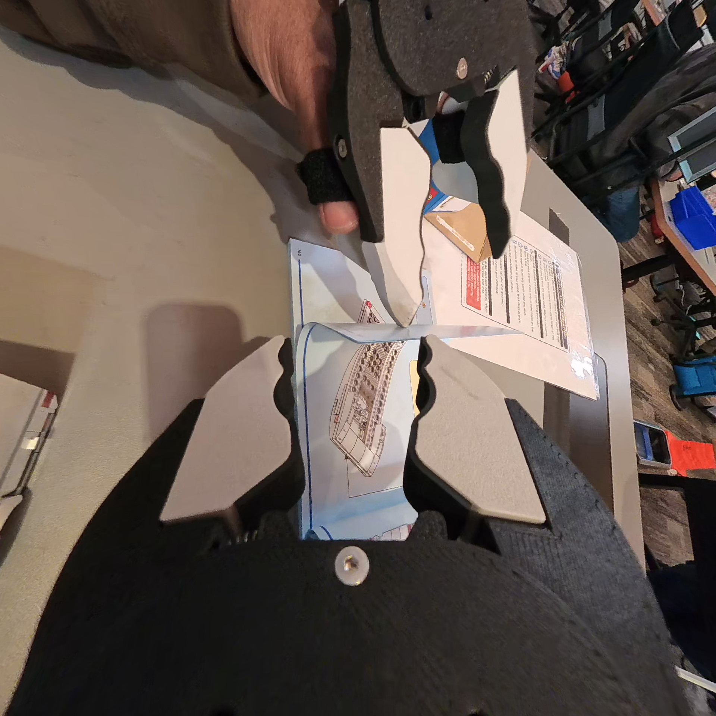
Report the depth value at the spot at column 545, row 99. Around 262 cm.
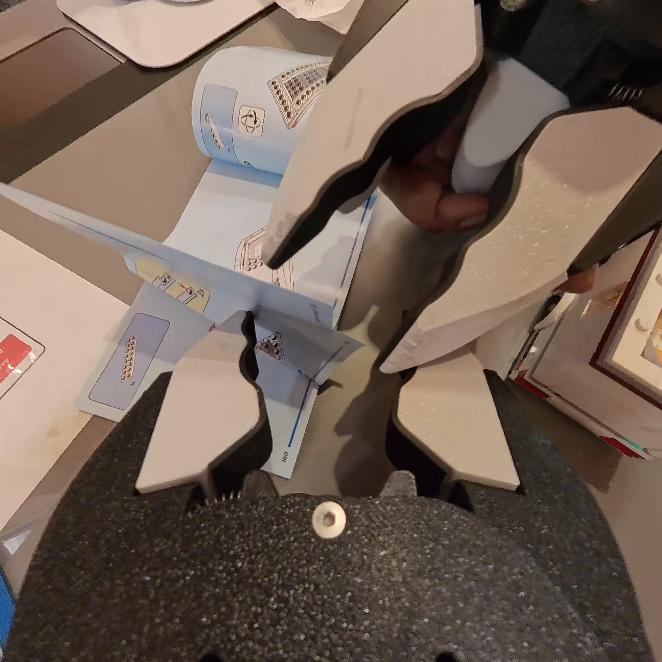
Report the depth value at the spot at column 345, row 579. Around 4 cm.
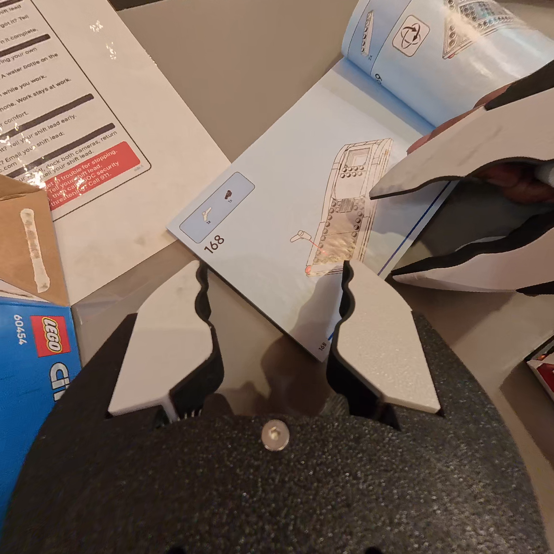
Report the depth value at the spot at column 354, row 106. Around 17 cm.
